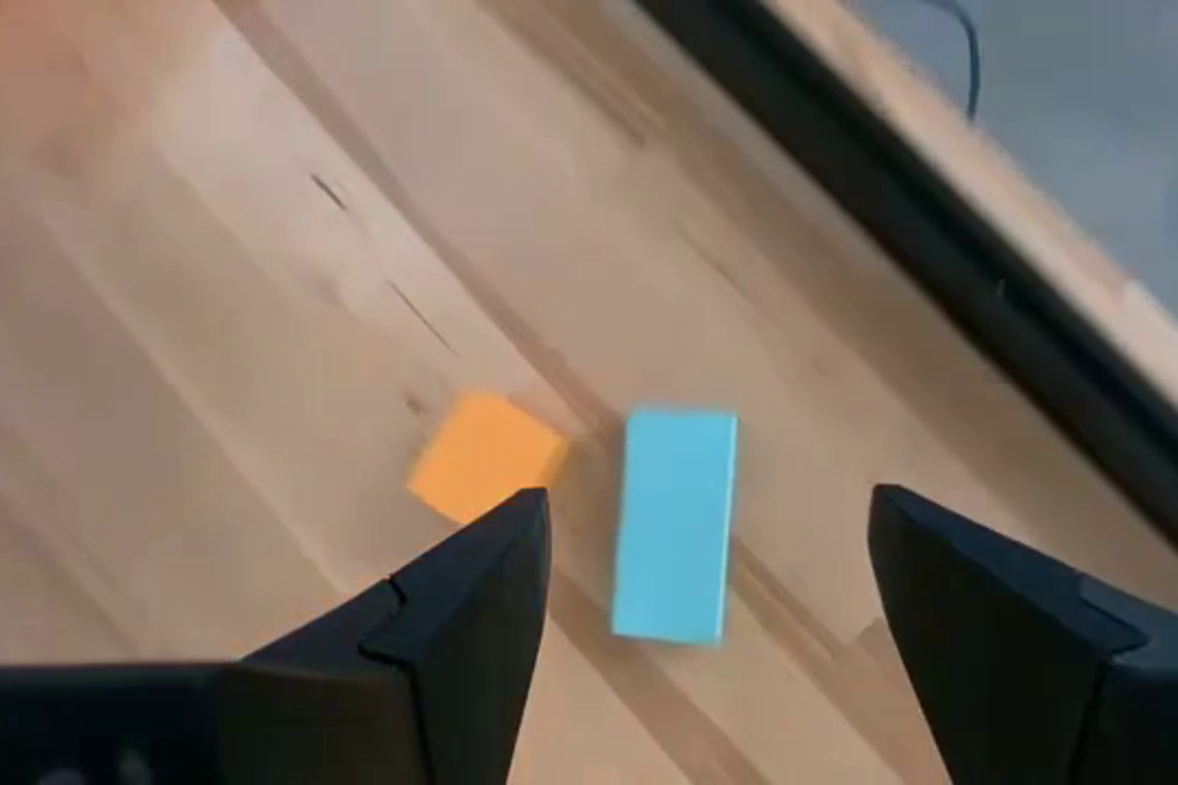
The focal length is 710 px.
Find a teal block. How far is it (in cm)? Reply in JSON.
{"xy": [672, 526], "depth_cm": 18.7}
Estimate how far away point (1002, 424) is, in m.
0.20
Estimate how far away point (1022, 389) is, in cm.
19.7
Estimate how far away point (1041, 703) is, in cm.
6.6
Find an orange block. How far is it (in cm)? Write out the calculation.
Location: (491, 454)
Endpoints: (454, 520), (524, 410)
Apparent size = √((524 - 454)² + (520 - 410)²) = 130 px
True size ≈ 3.3 cm
Distance from the camera = focal length · true size / apparent size = 710 · 3.3 / 130 = 18.0 cm
